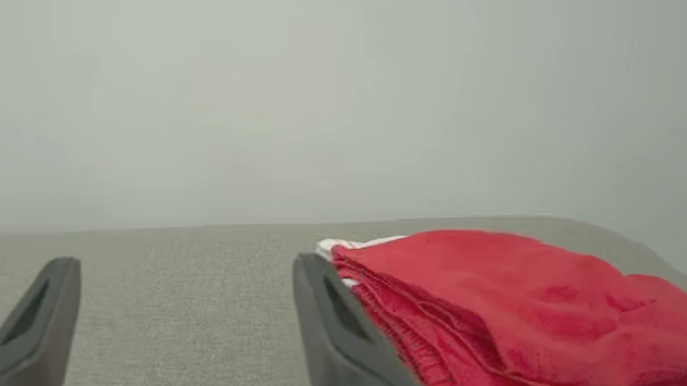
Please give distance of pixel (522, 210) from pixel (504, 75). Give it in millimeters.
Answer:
about 166 millimeters
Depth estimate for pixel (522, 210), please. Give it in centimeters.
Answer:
about 72 centimeters
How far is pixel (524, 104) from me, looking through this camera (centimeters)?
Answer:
about 67 centimeters
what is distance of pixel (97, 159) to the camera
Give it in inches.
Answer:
about 23 inches
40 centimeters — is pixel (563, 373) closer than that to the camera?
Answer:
yes
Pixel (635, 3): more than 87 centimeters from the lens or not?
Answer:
no
